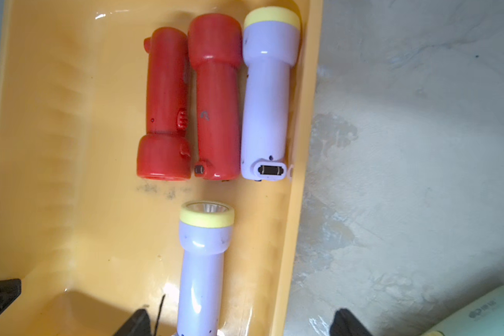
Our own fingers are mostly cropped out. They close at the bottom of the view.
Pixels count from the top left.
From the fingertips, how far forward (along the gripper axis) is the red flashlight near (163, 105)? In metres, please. 0.158 m
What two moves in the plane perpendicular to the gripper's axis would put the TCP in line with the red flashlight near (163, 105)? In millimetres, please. 68 mm left, 44 mm up
